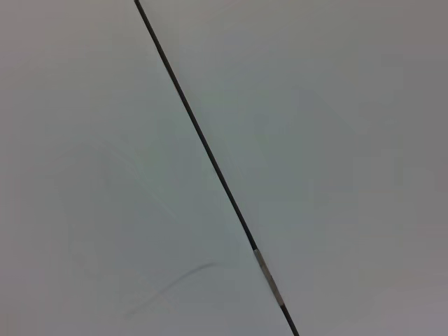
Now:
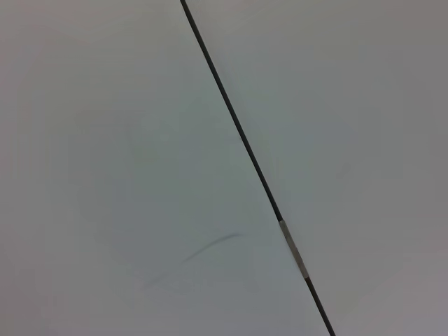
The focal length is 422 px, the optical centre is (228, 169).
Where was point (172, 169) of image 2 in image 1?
[148, 201]
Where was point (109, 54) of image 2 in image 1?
[84, 90]
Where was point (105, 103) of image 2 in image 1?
[80, 137]
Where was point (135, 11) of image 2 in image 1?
[109, 49]
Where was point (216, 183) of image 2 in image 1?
[191, 214]
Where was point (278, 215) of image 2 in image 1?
[252, 244]
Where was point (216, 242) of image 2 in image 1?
[192, 272]
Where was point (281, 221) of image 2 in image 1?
[255, 250]
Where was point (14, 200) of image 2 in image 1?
out of view
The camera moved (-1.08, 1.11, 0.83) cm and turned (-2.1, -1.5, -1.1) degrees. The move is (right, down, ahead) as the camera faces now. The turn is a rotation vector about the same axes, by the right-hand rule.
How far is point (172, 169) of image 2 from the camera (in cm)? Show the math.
Same point in image 1: (148, 201)
Lens distortion: small
Without the rotation = (148, 201) rotated by (2.1, 1.5, 1.1) degrees = (159, 184)
Parallax in y = 184 − 169 = 15 px
Pixels from centre = 184 − 169 = 15 px
Depth = (focal length × move down − pixels from centre × move ahead) ÷ parallax = (422 × 1.11 − 15 × 0.83) ÷ 15 = (468.42 − 12.45) ÷ 15 = 455.97 ÷ 15 = 30.4 cm
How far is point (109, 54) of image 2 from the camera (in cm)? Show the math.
Same point in image 1: (84, 90)
Lens distortion: small
Without the rotation = (84, 90) rotated by (2.1, 1.5, 1.1) degrees = (97, 72)
Parallax in y = 72 − 54 = 18 px
Pixels from centre = 72 − 169 = -97 px
Depth = (focal length × move down − pixels from centre × move ahead) ÷ parallax = (422 × 1.11 − (-97) × 0.83) ÷ 18 = (468.42 − (-80.51)) ÷ 18 = 548.93 ÷ 18 = 30.5 cm
